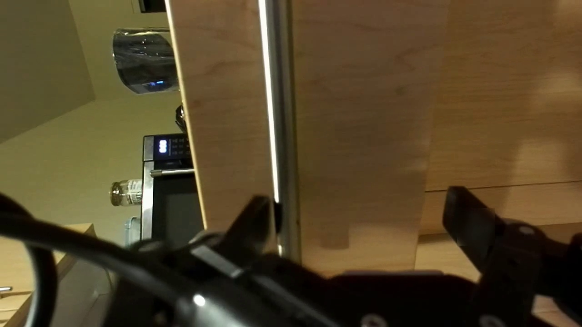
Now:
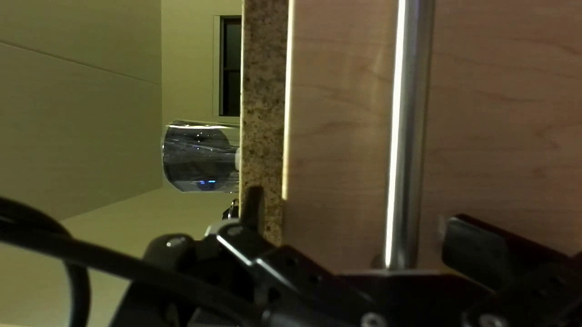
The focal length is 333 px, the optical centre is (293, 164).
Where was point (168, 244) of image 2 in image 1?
on the gripper
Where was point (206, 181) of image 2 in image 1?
[156, 83]
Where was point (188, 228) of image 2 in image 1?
[135, 136]
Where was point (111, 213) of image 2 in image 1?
[48, 131]
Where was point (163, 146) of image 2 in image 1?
[114, 54]
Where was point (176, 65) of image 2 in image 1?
out of view
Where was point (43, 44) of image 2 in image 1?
out of view
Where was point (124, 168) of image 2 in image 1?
[47, 82]
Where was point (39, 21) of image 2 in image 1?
out of view
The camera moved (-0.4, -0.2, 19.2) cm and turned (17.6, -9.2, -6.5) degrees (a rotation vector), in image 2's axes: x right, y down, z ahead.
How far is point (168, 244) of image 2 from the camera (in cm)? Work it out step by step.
Match in image 1: it moves with the camera, so can't triangulate
Depth ≈ 10.4 cm
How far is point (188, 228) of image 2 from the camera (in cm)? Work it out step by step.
Match in image 1: (135, 136)
Lens distortion: small
With the camera's turn undone = (135, 136) rotated by (-17.6, 9.2, 6.5) degrees = (193, 224)
Parallax in x = 193 − 188 = 5 px, too small to triangulate
Depth ≈ 307.2 cm
